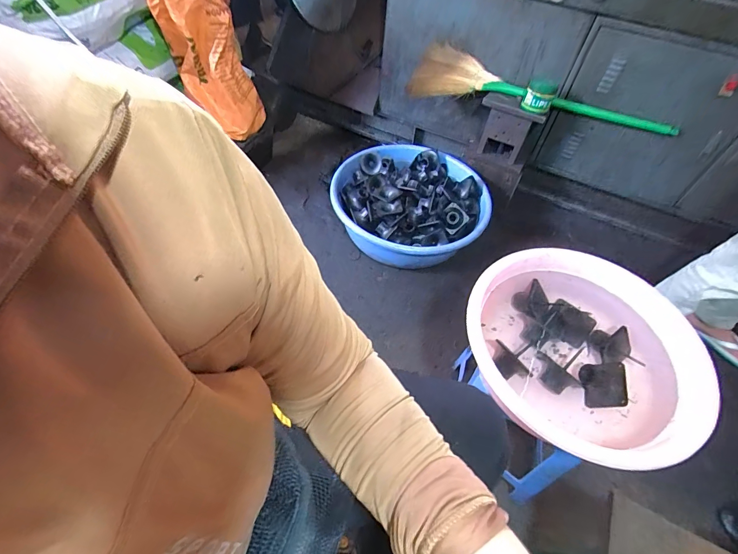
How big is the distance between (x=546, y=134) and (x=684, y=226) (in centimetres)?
73.3

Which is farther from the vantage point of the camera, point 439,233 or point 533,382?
point 439,233

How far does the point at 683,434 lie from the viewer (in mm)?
588

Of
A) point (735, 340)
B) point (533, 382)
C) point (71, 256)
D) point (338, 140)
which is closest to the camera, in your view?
point (71, 256)

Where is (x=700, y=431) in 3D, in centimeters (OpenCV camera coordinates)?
(53.5, 25.0, 58.7)

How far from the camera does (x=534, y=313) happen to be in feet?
2.534

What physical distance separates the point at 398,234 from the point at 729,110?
1.277m

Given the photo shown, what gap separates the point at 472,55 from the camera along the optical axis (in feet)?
4.998

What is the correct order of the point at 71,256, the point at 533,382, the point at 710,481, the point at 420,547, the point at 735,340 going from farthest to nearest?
1. the point at 735,340
2. the point at 710,481
3. the point at 533,382
4. the point at 420,547
5. the point at 71,256

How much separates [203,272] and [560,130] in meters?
1.720

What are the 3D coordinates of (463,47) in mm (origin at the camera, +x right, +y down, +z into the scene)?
(397, -964, 1531)

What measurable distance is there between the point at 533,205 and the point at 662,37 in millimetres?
744

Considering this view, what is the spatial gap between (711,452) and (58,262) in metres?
1.877

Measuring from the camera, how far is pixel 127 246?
0.477 ft

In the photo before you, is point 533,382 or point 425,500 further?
point 533,382

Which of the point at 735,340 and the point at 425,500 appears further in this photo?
the point at 735,340

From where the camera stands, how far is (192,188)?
6.34 inches

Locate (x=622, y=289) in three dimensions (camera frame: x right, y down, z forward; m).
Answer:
(0.533, 0.027, 0.763)

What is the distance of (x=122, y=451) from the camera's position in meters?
0.142

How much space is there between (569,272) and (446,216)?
0.644 m

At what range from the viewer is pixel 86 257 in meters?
0.133

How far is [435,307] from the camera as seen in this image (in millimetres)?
1430

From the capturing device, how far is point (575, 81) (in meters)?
1.418
